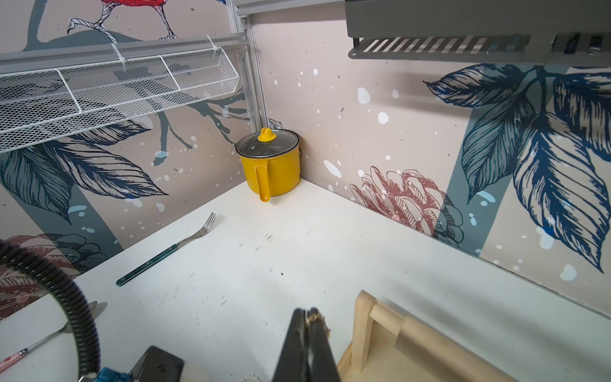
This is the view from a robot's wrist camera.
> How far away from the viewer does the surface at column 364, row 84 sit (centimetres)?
48.0 cm
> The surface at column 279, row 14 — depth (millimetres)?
536 mm
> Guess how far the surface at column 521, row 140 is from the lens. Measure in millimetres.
351 mm
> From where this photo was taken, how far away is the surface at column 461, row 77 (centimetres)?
36.8 cm
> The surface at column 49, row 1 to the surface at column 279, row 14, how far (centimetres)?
40.9 cm
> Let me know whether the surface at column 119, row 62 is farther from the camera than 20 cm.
yes
